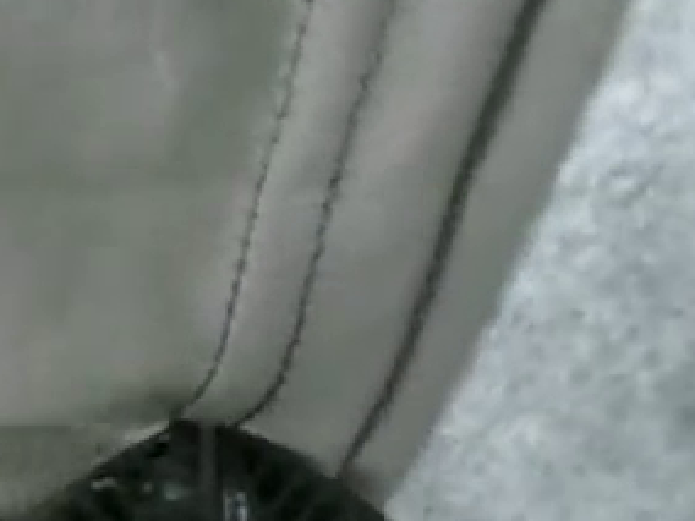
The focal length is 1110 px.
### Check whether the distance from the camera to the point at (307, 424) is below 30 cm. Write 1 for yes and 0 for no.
1

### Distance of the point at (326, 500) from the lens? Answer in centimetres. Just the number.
11.2

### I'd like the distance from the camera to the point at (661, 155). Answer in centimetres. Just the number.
11.2

